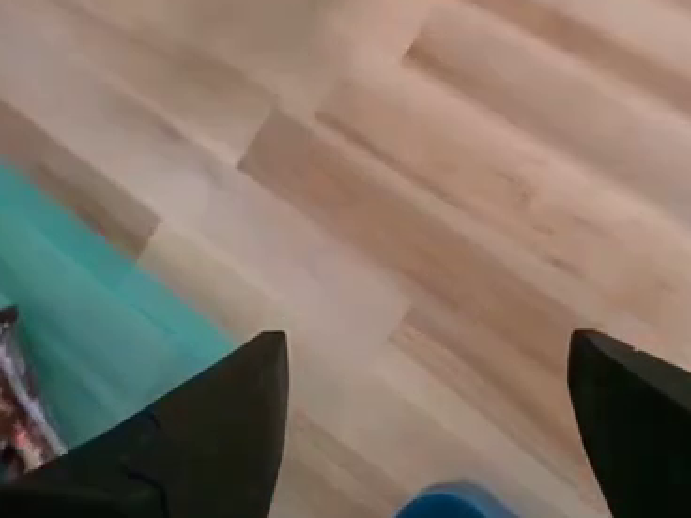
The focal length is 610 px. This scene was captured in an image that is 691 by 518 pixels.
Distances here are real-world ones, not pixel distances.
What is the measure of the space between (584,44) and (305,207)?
0.158 m

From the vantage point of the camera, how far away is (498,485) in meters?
0.271

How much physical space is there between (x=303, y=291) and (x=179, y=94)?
0.436 ft

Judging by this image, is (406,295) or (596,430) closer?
(596,430)

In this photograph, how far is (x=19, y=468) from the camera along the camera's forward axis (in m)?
0.313

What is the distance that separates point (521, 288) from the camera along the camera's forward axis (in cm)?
27.9

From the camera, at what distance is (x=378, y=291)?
11.70 inches

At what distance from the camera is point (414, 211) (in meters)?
0.297

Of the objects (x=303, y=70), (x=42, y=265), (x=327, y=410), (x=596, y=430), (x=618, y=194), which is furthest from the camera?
(x=42, y=265)

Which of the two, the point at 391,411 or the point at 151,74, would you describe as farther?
the point at 151,74

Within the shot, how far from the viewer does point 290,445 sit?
0.299m

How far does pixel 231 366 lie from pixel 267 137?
248mm

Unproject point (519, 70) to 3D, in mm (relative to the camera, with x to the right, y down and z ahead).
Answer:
(85, -92, 292)

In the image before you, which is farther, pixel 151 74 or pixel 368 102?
pixel 151 74

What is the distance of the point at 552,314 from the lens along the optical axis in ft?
0.898

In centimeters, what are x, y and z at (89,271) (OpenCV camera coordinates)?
(-13.9, 0.7, 34.0)

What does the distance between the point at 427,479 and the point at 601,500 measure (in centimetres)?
7.7

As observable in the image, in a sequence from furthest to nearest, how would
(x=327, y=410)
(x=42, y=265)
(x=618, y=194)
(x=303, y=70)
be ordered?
(x=42, y=265) → (x=303, y=70) → (x=327, y=410) → (x=618, y=194)

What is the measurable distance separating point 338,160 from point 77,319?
6.56 inches

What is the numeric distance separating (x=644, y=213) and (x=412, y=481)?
163 millimetres

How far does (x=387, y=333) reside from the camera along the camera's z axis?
293 mm

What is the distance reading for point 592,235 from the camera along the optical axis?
27.3 cm

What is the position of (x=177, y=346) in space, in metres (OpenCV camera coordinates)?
(-0.086, 0.045, 0.321)
